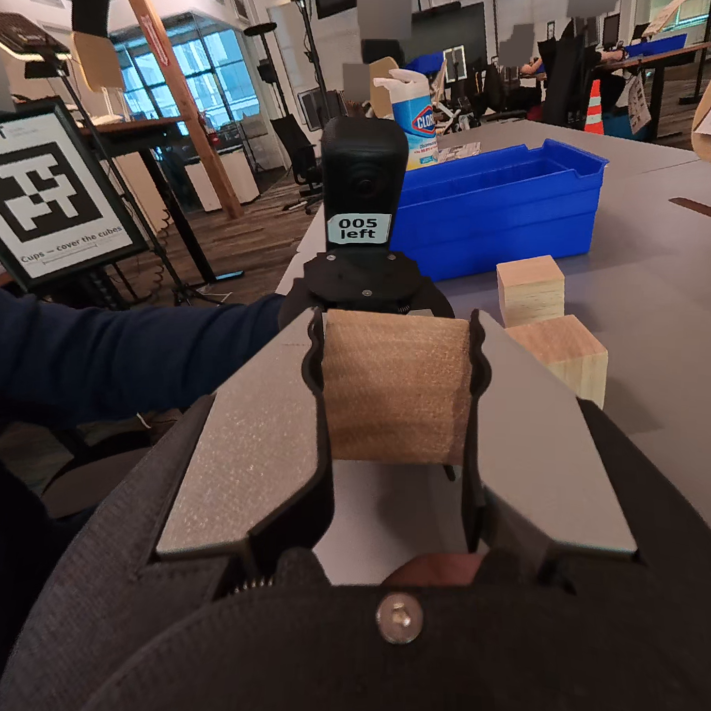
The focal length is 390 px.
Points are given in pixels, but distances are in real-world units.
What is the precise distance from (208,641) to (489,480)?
0.048m

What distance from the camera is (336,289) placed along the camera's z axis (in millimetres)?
238

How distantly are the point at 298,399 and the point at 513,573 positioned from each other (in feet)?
0.185

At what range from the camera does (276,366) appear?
105mm

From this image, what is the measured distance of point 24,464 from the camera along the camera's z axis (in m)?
1.886

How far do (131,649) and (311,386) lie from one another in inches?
2.27

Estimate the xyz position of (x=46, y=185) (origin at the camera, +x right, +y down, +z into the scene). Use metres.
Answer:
(-0.600, -0.339, 0.847)

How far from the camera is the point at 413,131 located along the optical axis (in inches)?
31.27

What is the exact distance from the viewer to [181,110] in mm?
4690

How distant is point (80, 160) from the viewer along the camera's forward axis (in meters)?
0.857

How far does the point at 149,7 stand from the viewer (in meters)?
4.140

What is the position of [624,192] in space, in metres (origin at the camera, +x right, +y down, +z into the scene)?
(0.430, -0.259, 0.568)

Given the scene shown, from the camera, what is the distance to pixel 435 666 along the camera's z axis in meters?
0.045

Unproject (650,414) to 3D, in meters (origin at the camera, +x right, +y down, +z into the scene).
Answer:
(0.196, 0.039, 0.236)

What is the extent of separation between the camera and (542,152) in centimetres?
54.2

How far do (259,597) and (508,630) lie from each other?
0.106ft

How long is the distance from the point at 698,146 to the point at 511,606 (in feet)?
1.546

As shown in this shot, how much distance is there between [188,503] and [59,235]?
1028 millimetres
